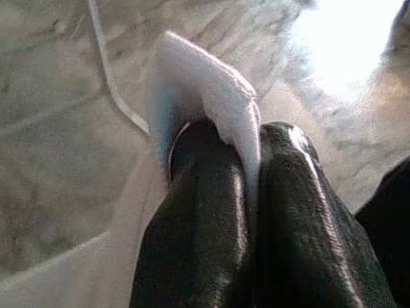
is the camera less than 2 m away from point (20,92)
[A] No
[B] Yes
[B]

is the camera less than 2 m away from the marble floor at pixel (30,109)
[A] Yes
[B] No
[A]

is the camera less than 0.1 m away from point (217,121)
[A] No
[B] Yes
[B]

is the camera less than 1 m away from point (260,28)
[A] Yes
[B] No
[B]

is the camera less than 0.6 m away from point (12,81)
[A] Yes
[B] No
[B]

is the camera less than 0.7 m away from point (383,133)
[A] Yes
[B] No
[B]

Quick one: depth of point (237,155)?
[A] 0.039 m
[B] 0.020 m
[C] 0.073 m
[C]

